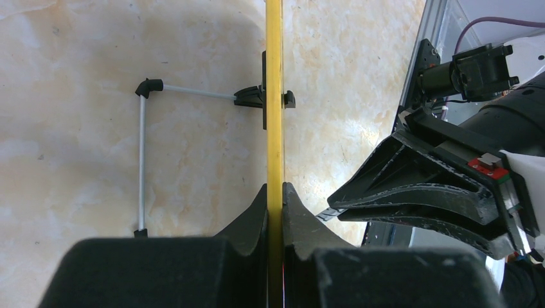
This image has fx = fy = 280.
### Distance of point (97, 153) from the lens, in meters?
approximately 0.231 m

### Out of point (293, 226) and point (394, 33), which one is the farther away?
point (394, 33)

### what is distance of point (22, 257) to the camera
[meters]
approximately 0.200 m

### What's the range from the camera to point (423, 70), in meters?
approximately 0.545 m

### What's the distance to point (418, 20) from the camera position, in meters?
approximately 0.572 m

